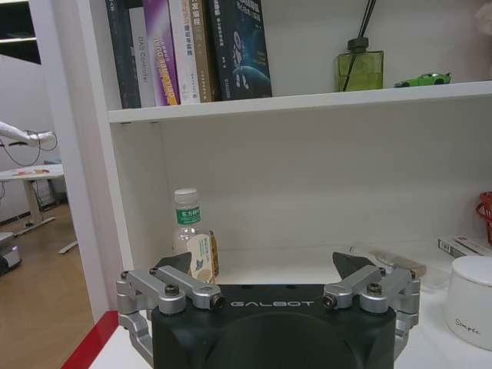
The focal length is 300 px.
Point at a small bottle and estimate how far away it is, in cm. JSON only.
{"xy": [357, 67], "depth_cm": 61.6}
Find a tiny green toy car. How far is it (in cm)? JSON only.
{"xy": [431, 78], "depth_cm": 48.4}
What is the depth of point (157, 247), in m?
0.64
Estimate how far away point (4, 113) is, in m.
3.66
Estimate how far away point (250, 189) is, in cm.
72.6
